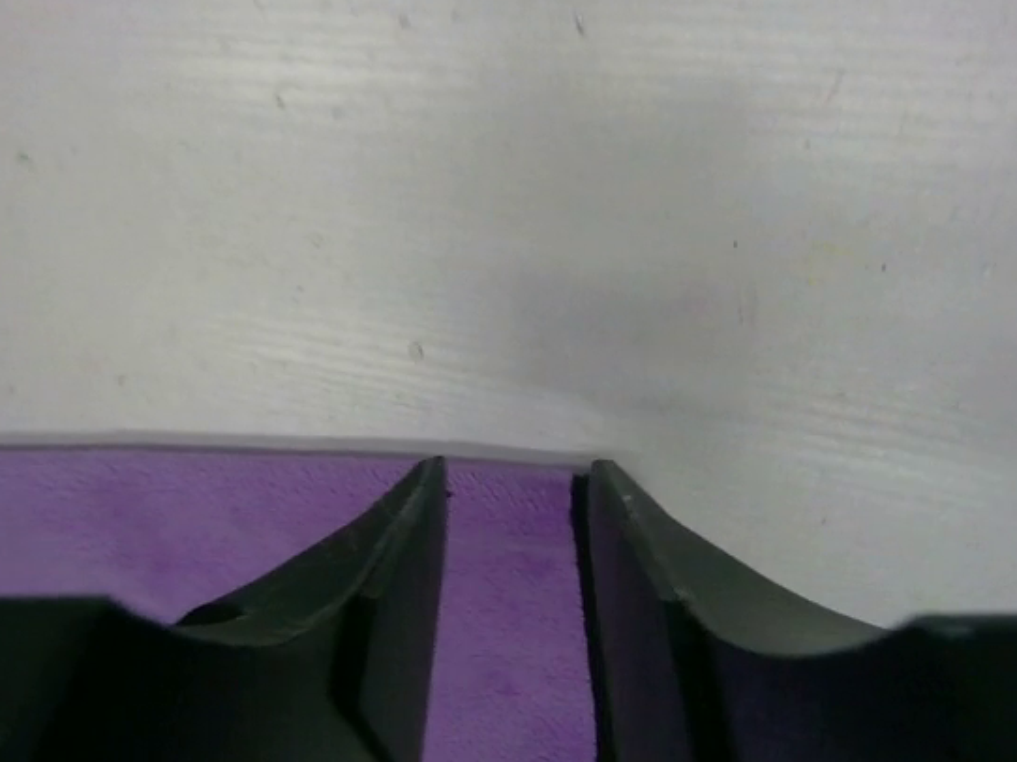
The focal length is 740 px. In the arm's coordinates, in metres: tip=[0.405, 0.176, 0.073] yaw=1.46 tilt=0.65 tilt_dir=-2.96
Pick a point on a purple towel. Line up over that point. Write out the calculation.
Purple towel: at (160, 530)
Where the gripper would land: (564, 397)
Gap right in the image: about -0.140 m
Gap up in the image: about -0.056 m
Image right, in the arm's axes = (cos(yaw), sin(yaw)) = (cos(1.46), sin(1.46)) = (0.111, 0.994)
Image up, in the arm's axes = (-sin(yaw), cos(yaw)) = (-0.994, 0.111)
Move = gap right * image right + gap up * image up = -0.140 * (0.111, 0.994) + (-0.056) * (-0.994, 0.111) = (0.040, -0.145) m
Goal = tip + move = (0.405, 0.176) + (0.040, -0.145) = (0.445, 0.031) m
Length of the move = sqrt(0.040^2 + (-0.145)^2) = 0.150 m
Lined up before moving (within 0.02 m)? 0.150 >= 0.02, so no
